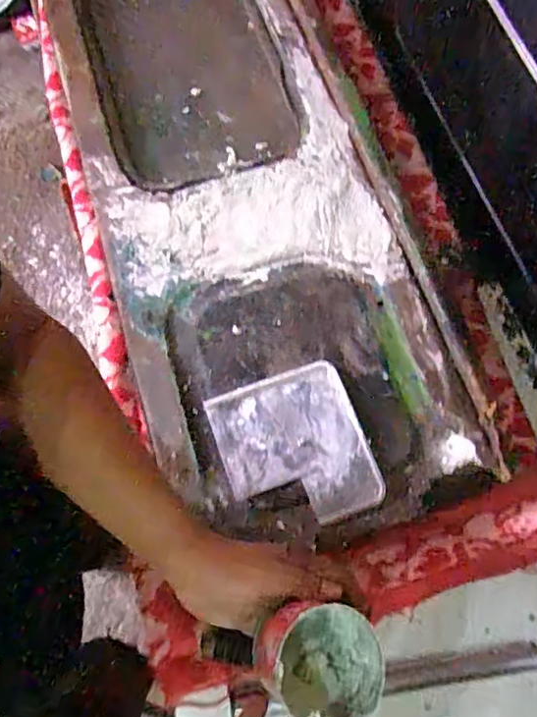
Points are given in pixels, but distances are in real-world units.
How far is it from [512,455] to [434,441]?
11.7cm

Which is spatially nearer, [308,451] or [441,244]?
[308,451]

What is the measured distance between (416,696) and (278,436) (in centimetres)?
30.1

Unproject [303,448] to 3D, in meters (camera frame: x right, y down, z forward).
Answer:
(0.038, 0.095, 0.630)

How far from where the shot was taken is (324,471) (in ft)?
2.046

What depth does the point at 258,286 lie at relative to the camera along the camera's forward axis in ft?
2.239

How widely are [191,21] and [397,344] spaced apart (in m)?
0.611

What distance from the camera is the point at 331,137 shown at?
720mm

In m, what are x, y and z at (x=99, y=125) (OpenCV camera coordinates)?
(-0.236, -0.329, 0.770)

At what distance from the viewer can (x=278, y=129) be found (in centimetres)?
76.5

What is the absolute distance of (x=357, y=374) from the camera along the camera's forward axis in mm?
651

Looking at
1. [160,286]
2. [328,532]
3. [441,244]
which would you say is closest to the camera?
[328,532]

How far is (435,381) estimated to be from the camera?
0.646 m

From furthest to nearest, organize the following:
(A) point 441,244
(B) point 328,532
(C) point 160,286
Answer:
(A) point 441,244, (C) point 160,286, (B) point 328,532

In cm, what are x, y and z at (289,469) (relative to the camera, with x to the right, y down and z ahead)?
(2.2, 11.7, 62.6)

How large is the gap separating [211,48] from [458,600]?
821mm

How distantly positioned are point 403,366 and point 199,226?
0.995 ft

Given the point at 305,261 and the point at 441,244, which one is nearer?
the point at 305,261

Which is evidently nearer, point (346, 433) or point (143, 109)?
point (346, 433)

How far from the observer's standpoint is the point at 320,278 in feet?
2.249

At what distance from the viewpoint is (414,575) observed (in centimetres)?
64.0

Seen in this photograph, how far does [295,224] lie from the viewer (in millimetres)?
706

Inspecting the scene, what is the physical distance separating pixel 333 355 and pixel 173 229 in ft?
0.830
